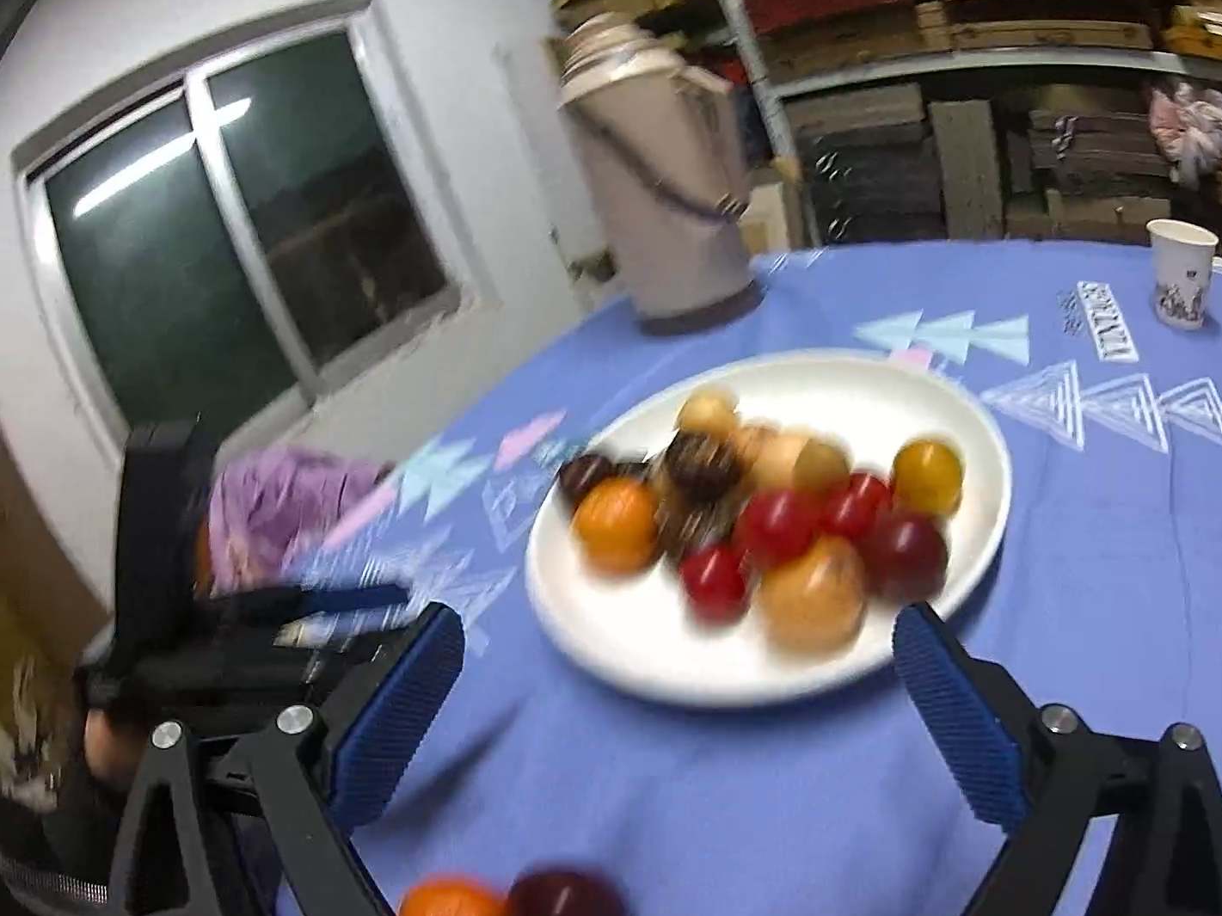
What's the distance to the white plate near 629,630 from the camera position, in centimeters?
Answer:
24.6cm
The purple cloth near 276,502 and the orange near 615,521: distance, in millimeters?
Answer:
869mm
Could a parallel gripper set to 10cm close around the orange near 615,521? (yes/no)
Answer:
yes
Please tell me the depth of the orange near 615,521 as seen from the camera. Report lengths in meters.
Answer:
0.267m
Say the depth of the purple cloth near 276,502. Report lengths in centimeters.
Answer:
77.0cm
